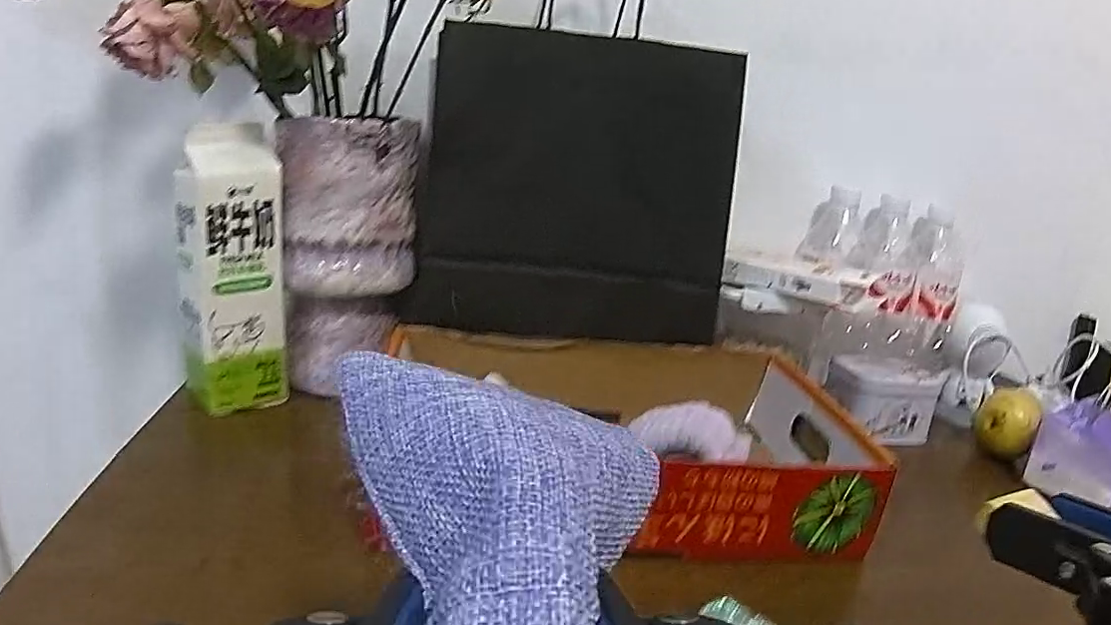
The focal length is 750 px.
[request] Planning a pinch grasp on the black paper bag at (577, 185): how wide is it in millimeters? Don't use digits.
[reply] two hundred fifty-two millimetres
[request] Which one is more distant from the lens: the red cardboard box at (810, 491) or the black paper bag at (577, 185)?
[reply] the black paper bag
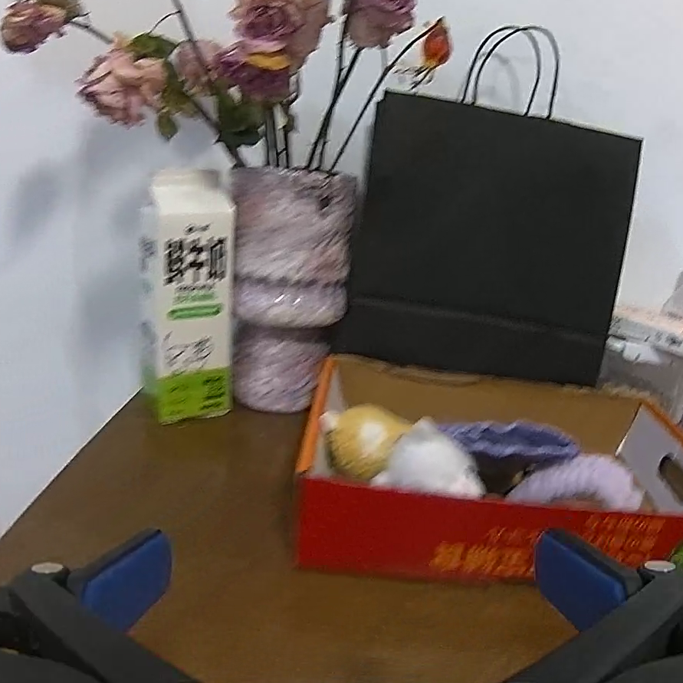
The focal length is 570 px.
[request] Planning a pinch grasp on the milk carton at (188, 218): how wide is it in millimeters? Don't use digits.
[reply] eighty-two millimetres
